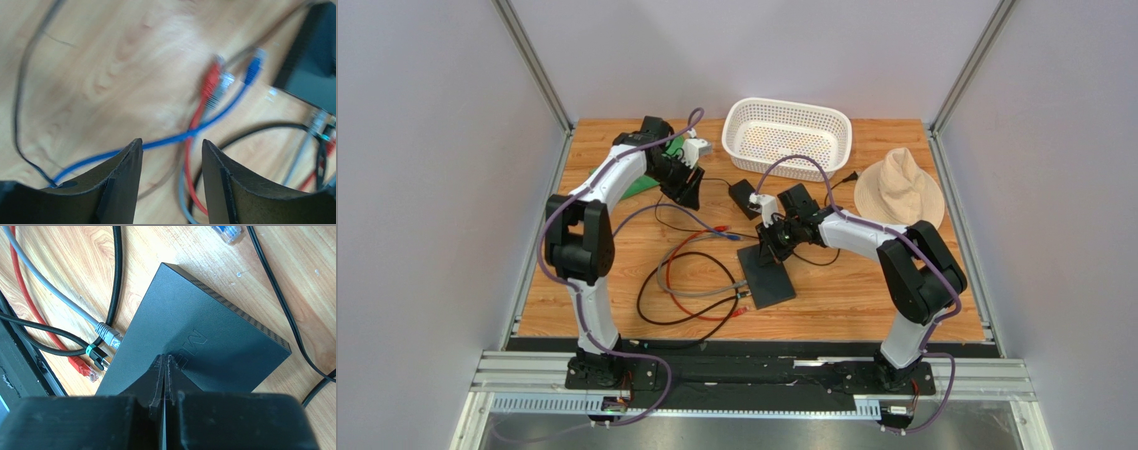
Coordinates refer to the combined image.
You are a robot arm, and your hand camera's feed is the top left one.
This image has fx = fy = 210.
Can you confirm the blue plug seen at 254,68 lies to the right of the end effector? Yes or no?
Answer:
Yes
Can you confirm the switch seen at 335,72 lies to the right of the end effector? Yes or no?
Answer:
Yes
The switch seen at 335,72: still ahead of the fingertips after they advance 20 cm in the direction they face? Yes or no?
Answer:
No
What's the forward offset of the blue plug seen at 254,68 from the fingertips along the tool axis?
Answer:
0.109 m
